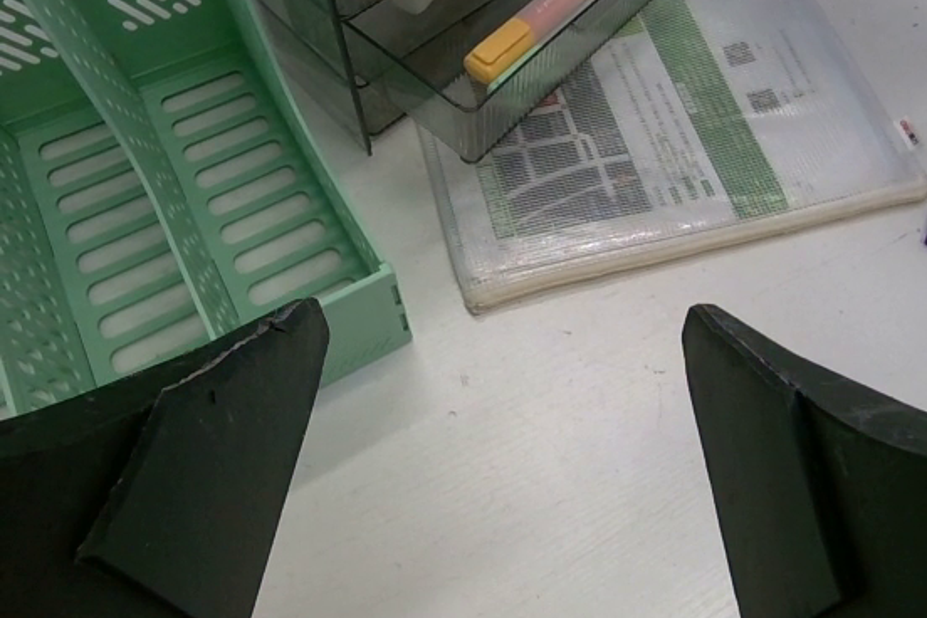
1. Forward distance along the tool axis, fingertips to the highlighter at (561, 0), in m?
0.305 m from the fingertips.
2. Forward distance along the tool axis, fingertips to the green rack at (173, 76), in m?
0.292 m from the fingertips.
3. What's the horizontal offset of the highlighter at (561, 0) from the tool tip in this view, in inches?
Close to 1.0 in right.
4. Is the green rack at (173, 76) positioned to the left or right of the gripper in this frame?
I'm going with left.
